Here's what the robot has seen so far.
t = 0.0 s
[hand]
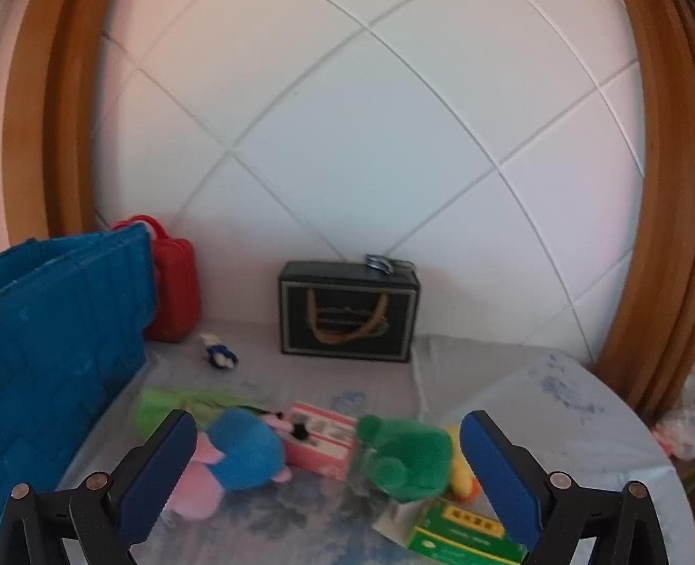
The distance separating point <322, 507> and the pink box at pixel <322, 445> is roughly 86 mm.
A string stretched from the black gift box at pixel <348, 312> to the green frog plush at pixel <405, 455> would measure 330 mm.
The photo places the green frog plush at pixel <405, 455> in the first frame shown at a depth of 317 mm.
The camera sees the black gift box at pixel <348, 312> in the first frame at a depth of 611 mm.
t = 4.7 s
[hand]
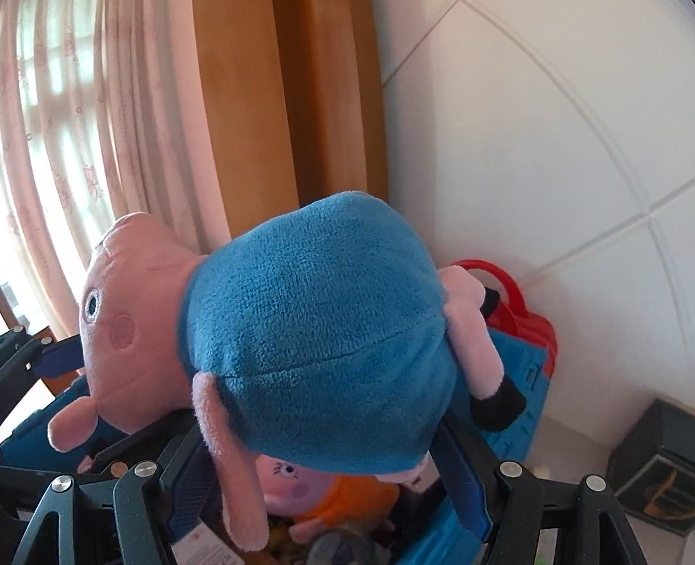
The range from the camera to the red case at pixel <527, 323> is 385 mm.
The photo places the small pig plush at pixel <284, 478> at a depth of 251 mm.
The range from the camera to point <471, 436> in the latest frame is 84 mm.
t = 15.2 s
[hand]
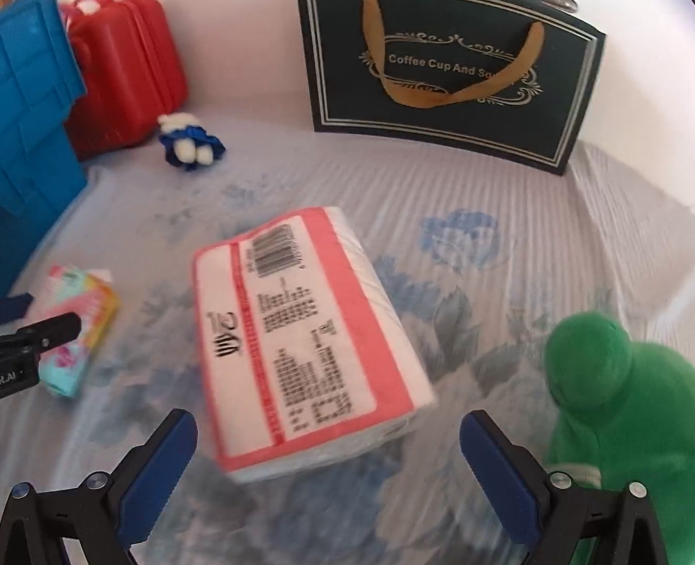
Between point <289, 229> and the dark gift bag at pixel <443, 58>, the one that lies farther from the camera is the dark gift bag at pixel <443, 58>.
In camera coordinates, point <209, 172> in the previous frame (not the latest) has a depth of 1078 mm.
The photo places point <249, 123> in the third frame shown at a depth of 327 mm.
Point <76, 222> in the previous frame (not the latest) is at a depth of 827 mm.
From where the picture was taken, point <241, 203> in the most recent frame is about 235 mm away.
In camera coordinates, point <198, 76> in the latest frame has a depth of 371 mm.
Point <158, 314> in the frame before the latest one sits 94 mm from the camera.
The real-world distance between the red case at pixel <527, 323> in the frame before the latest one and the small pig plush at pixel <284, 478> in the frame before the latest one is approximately 357 mm.
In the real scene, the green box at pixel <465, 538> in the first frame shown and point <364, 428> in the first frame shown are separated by 192 mm, point to point.
